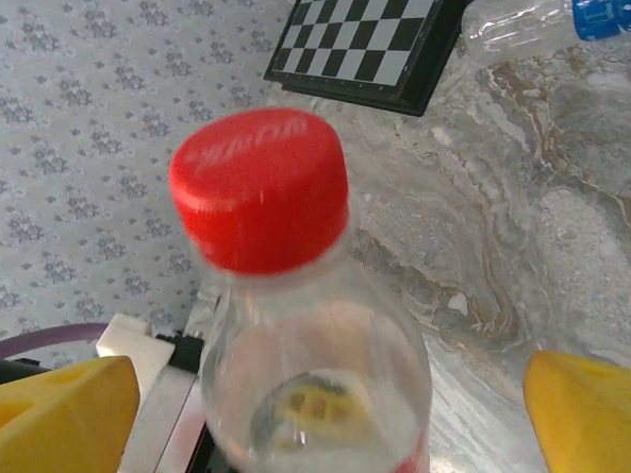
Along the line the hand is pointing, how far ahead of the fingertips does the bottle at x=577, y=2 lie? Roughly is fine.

28 cm

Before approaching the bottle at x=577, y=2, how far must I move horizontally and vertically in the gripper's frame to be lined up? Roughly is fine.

right 19 cm, up 9 cm

